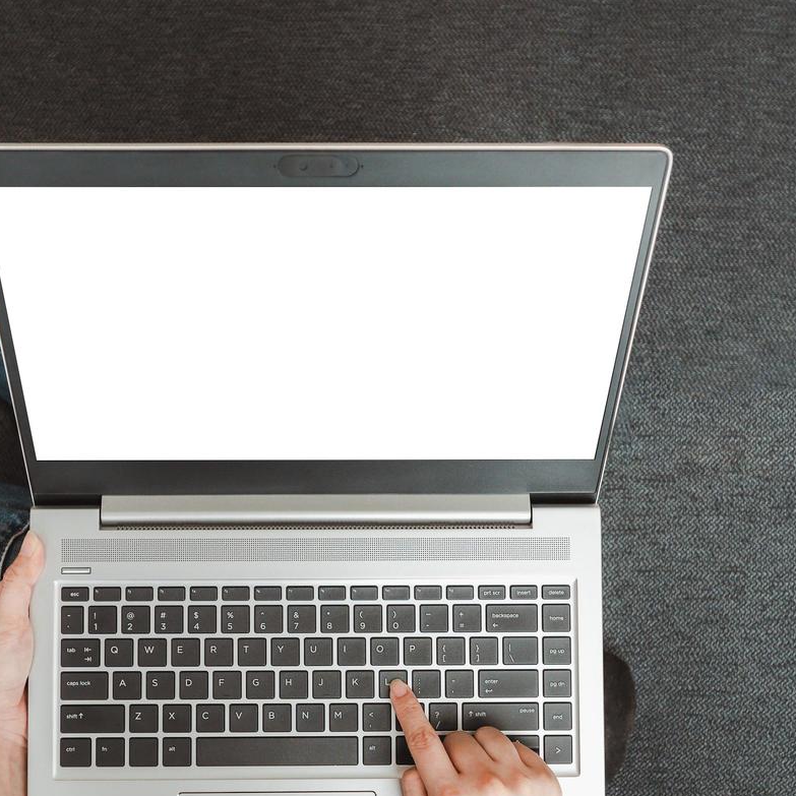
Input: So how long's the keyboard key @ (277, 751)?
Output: 8.9 centimetres
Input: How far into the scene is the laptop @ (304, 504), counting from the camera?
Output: 61.9 centimetres
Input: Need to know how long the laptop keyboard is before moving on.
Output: 28.7 centimetres
